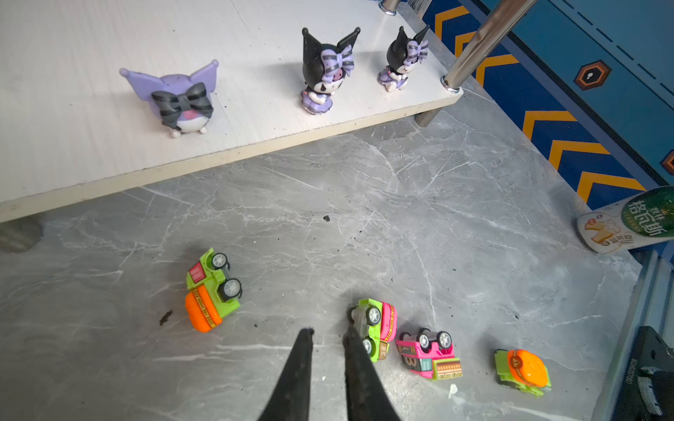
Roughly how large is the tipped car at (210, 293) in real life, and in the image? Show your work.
Real size: about 4.2 cm
Opposite edges: (195, 264), (223, 317)
Apparent size = sqrt((223 - 195)^2 + (317 - 264)^2) = 60 px
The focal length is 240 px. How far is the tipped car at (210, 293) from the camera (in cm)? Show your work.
Distance = focal length * real size / apparent size = 240 * 4.2 / 60 = 16.8 cm
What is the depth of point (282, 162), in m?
0.269
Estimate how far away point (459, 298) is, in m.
0.268
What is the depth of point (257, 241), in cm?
22.3
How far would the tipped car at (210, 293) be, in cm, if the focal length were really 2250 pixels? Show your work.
Distance = focal length * real size / apparent size = 2250 * 4.2 / 60 = 157.5 cm
